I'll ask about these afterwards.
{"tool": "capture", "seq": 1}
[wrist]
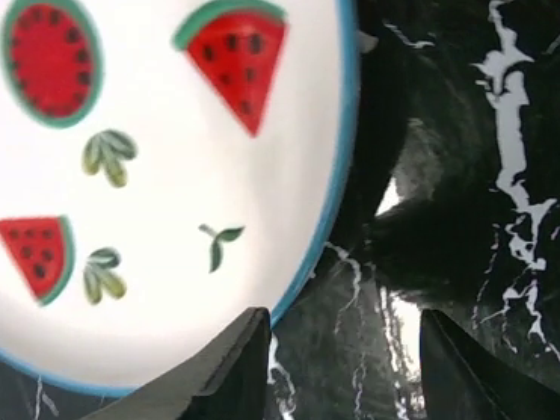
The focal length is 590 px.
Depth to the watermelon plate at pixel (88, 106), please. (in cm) around 19.3 cm
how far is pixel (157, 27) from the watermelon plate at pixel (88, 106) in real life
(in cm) around 3.7 cm
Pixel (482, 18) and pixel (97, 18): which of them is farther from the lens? pixel (97, 18)
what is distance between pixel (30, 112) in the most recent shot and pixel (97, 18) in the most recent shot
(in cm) around 4.2 cm
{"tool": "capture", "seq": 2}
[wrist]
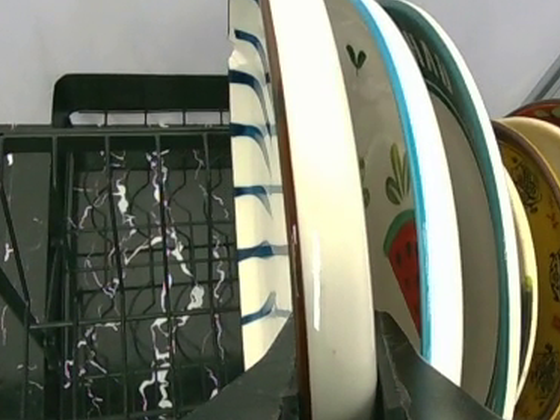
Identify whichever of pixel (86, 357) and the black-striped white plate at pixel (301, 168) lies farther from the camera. pixel (86, 357)
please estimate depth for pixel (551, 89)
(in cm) around 60.0 cm
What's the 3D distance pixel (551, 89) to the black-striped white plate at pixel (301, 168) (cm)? around 58.9 cm
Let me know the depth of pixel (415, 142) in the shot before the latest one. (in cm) around 15.3 cm
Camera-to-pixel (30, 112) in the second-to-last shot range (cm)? around 20.5 cm
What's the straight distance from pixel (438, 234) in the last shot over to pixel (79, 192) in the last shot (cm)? around 48.1 cm
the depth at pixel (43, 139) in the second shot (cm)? around 28.8 cm
